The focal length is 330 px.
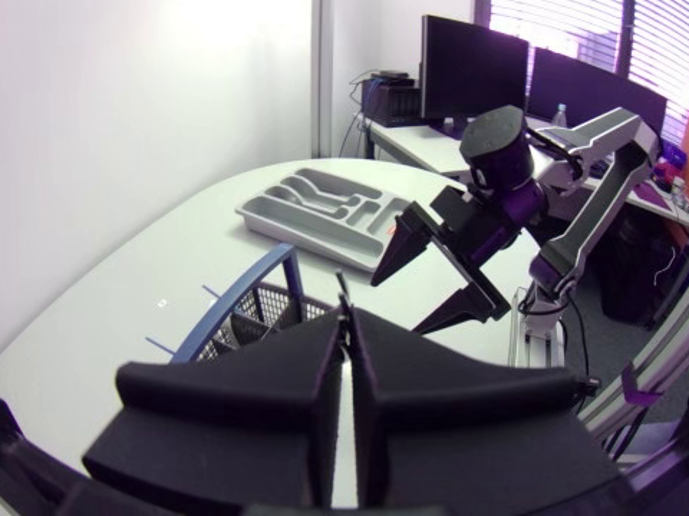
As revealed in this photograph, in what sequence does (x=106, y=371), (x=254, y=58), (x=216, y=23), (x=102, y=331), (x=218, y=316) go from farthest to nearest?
(x=254, y=58)
(x=216, y=23)
(x=102, y=331)
(x=106, y=371)
(x=218, y=316)

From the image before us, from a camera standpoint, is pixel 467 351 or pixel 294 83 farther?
pixel 294 83

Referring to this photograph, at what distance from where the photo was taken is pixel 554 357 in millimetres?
428

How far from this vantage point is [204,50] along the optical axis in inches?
28.80

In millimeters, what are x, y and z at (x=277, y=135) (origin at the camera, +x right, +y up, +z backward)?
(-268, 487, -1214)

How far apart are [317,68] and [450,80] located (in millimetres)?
618

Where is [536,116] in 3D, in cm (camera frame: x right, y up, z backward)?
(103.0, 73.8, -140.2)

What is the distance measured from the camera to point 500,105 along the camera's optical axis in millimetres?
1354

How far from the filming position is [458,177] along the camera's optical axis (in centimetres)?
110.8

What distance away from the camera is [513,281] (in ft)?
2.06

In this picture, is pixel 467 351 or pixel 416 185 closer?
pixel 467 351

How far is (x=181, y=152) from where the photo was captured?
0.81 m

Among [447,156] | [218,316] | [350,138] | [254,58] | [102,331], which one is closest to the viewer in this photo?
[218,316]

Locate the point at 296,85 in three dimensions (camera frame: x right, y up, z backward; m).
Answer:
(-0.203, 0.717, -1.209)

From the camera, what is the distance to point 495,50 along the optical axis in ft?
3.83

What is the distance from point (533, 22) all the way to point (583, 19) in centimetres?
43.5

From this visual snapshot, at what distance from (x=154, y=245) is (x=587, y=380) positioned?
903 millimetres

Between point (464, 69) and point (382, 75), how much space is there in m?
0.39

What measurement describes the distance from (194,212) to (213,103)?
0.35m

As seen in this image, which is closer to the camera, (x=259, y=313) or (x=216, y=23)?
(x=259, y=313)

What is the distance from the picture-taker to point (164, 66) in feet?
2.09

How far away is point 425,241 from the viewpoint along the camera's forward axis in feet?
1.16

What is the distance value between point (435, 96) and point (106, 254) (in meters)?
1.31
